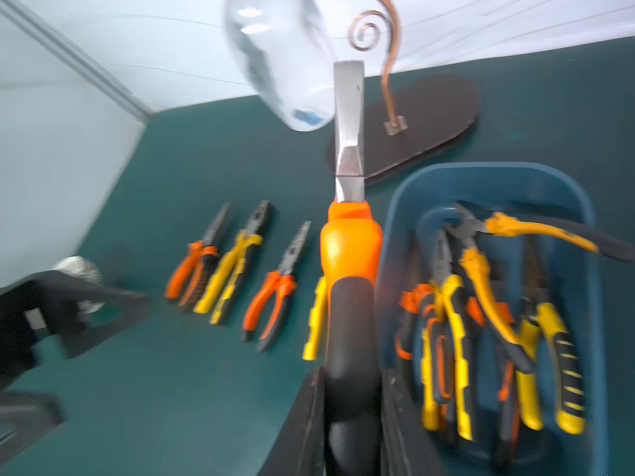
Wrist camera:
How far is the box at (x=458, y=316) from where the picture was taken? -> 242 mm
How far is the point at (x=138, y=299) from where the picture was taken? -> 257 mm
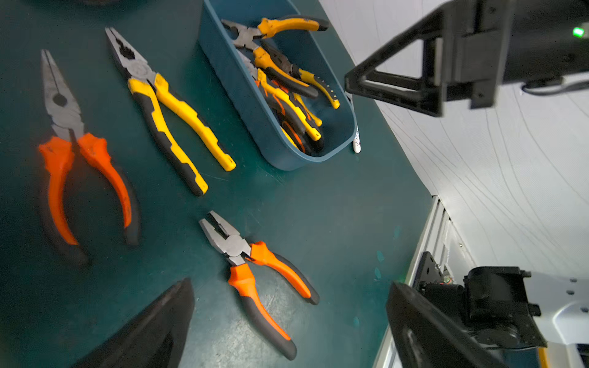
How far is the point at (x=311, y=174) from where the picture was taken? -> 321 mm
How far is the storage box at (x=242, y=95) from where the picture was taken? -> 244 mm
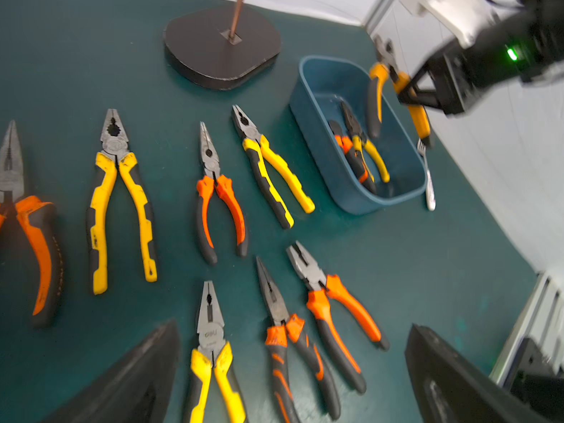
How far is the boxed pliers at (x=360, y=155) from where the picture was taken? -> 400 mm
How far is the point at (x=226, y=226) from where the picture was taken? -> 278 mm
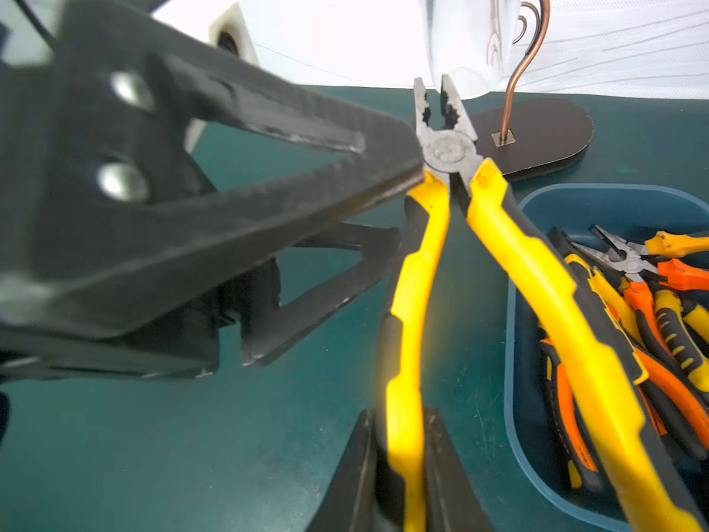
How far is the point at (x=397, y=25) from where the picture was taken? -> 477 mm
How far is the blue storage box at (x=512, y=391) from where the picture was taken? -> 199 mm
